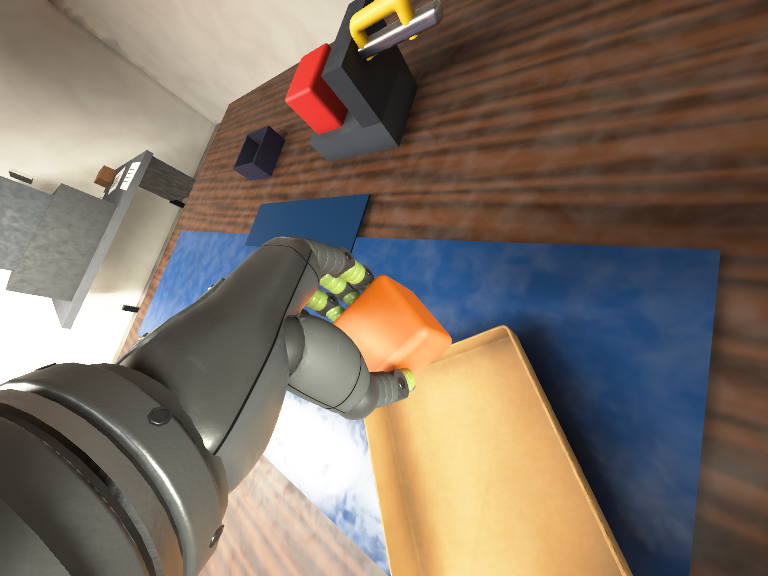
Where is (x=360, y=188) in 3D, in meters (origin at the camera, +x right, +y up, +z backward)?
(-0.054, 0.229, -0.625)

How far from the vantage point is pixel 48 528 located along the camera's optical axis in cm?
3.7

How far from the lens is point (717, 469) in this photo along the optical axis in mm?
240

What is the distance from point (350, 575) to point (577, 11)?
37.20 inches

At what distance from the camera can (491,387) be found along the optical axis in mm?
346

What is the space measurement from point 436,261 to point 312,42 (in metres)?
3.125

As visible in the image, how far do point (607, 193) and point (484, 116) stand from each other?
259 millimetres

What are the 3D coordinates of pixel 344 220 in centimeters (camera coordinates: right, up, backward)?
(-8.8, 15.0, -60.2)

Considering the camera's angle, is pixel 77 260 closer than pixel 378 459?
No

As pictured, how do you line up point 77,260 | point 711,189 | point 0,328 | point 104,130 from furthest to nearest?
1. point 104,130
2. point 0,328
3. point 77,260
4. point 711,189

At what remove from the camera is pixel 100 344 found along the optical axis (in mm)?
3583

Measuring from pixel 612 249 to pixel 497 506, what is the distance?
32.6cm

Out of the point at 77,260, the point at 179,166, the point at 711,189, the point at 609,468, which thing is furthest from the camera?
the point at 179,166

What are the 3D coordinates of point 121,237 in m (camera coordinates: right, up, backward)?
(-3.489, 0.671, -3.602)

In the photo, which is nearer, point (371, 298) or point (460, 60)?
point (371, 298)

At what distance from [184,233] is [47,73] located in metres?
3.942

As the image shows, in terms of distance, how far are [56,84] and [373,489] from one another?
16.949ft

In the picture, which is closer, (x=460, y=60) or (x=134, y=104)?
(x=460, y=60)

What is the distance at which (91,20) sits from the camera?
2993 millimetres

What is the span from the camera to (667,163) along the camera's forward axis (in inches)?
12.73

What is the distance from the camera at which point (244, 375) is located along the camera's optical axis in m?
0.071

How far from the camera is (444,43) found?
24.07 inches

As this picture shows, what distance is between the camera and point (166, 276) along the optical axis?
114.6 cm
